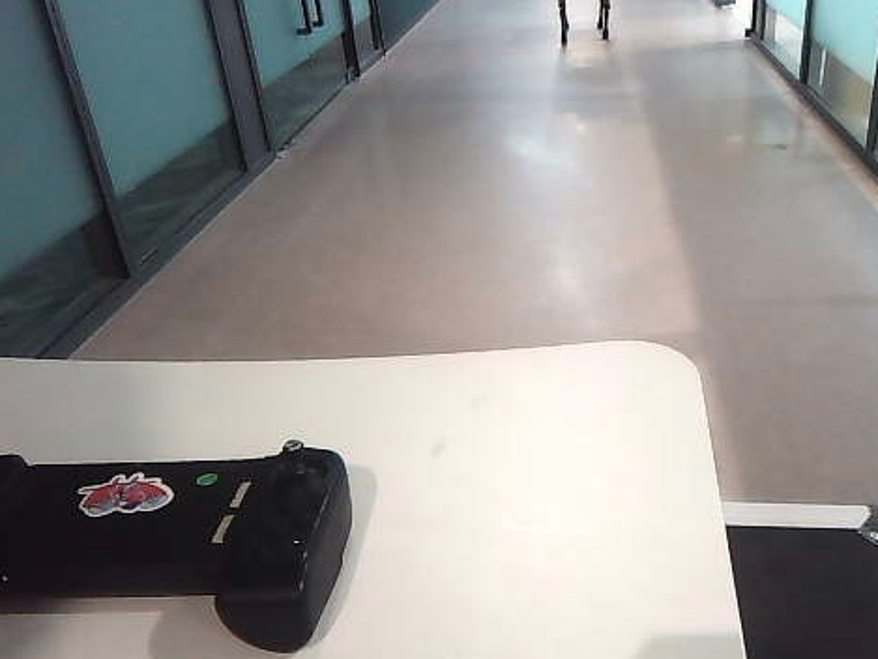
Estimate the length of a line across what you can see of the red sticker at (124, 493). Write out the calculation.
Physical size: about 4.3 cm
Edges: (83, 498), (171, 489)
Size in pixels = sqrt((171 - 83)^2 + (498 - 489)^2) = 88 px
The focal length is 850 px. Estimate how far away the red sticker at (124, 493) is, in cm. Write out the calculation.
Distance from the camera = focal length * physical size / size in pixels = 850 * 4.3 / 88 = 41.5 cm
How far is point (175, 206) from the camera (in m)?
2.76
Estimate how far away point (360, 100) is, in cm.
439.2
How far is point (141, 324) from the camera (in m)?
2.29
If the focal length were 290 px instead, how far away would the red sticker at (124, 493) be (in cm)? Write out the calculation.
Distance from the camera = focal length * physical size / size in pixels = 290 * 4.3 / 88 = 14.2 cm
